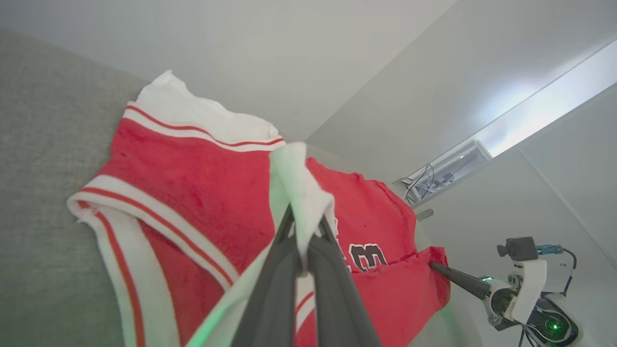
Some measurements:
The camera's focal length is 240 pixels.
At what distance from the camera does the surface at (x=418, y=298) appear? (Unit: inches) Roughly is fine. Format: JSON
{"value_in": 12}
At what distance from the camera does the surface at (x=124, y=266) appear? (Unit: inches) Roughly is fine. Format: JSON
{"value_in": 5}
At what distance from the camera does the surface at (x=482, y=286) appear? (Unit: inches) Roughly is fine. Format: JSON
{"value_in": 16}
